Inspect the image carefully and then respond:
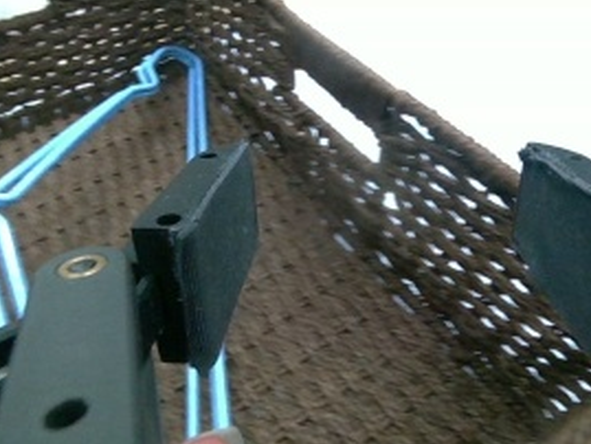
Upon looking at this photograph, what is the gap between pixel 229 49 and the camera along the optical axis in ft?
1.070

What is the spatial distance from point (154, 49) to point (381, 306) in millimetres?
267

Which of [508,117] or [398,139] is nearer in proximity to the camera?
[398,139]

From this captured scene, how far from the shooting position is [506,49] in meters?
0.432

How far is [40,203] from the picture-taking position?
12.19 inches

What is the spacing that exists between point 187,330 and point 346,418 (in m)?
0.164

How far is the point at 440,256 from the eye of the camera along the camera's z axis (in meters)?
0.219

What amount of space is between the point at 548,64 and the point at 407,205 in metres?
0.297

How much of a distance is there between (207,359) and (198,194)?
0.097 feet

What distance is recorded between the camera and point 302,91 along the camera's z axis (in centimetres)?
28.4

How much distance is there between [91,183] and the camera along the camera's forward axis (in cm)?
32.0

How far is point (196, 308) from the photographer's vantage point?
0.274 feet

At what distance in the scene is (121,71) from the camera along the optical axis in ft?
1.242

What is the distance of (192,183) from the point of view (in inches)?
3.67

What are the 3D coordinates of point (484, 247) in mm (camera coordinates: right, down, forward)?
(81, 11, 195)

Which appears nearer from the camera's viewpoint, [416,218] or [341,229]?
[416,218]

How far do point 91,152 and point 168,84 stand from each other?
0.278 ft

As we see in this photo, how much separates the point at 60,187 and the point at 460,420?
272 mm

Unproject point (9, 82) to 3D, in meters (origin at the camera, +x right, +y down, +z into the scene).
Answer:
(-0.189, -0.093, 0.339)

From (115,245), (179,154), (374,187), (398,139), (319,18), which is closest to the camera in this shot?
(398,139)

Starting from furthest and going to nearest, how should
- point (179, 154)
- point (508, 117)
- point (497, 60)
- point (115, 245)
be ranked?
point (497, 60) > point (508, 117) > point (179, 154) > point (115, 245)

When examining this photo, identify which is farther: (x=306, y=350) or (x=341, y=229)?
(x=341, y=229)

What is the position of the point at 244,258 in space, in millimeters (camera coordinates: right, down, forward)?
(-11, 8, 105)
